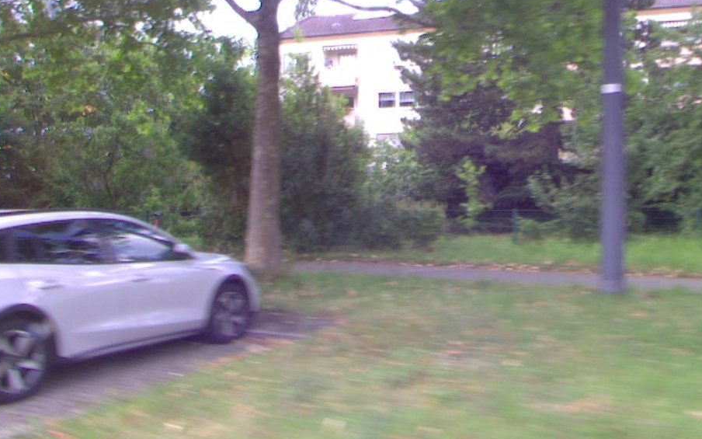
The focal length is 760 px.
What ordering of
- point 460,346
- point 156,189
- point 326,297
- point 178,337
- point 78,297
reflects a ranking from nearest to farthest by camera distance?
point 78,297 < point 460,346 < point 178,337 < point 326,297 < point 156,189

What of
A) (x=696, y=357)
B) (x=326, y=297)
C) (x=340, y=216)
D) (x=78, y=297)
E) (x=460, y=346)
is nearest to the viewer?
(x=696, y=357)

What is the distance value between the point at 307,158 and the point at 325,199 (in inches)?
43.7

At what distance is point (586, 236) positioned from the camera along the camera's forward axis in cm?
1899

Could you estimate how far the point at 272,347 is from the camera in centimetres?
832

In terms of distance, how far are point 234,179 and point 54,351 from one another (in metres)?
13.1

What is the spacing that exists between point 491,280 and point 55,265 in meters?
8.22

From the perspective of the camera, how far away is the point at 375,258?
58.1 ft

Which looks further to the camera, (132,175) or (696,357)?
(132,175)

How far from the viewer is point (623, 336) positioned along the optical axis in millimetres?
7511

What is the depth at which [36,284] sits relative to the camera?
6525 mm

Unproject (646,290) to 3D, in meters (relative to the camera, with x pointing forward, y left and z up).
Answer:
(12.00, -4.81, -1.10)

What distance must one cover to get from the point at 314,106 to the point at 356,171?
261 centimetres

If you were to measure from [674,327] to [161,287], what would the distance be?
5.41 m

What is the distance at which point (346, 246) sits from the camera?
874 inches

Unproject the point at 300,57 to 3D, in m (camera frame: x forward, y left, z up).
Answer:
(22.97, 1.46, 4.65)

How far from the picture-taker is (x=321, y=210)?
19.4 metres

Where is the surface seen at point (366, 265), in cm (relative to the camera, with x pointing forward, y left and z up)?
(1725, -38, -100)

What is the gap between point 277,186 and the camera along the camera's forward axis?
1279cm

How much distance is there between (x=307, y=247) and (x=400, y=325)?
1087 centimetres

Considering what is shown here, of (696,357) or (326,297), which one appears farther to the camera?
(326,297)

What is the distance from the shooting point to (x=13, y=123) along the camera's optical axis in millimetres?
38064

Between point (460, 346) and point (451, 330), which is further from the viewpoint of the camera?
point (451, 330)
